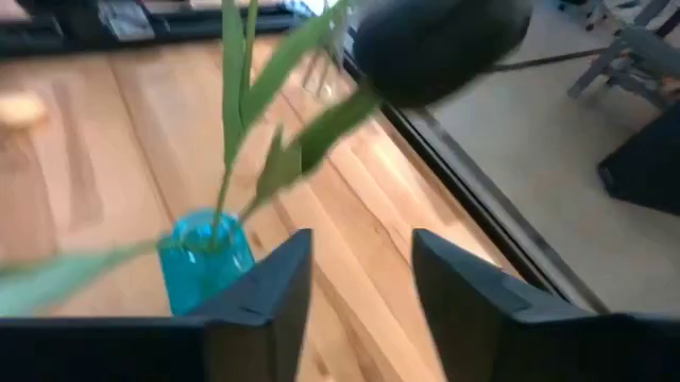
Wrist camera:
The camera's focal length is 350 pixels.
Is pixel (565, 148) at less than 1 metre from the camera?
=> no
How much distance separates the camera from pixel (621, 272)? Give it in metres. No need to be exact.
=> 1.6
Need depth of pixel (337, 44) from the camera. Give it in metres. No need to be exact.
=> 0.5
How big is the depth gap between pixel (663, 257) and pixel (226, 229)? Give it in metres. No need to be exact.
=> 1.5
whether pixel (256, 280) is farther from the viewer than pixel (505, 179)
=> no
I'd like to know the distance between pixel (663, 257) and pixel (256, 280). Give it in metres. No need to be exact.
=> 2.4
